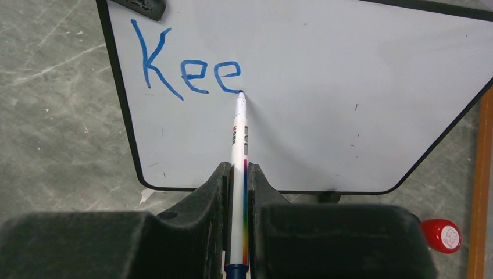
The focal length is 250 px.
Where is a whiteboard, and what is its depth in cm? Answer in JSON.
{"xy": [361, 74], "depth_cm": 19.3}
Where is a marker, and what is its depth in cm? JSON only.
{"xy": [240, 153], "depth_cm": 14.7}
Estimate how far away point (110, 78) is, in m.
0.304
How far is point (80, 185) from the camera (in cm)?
27.8
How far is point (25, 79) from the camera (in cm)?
28.6
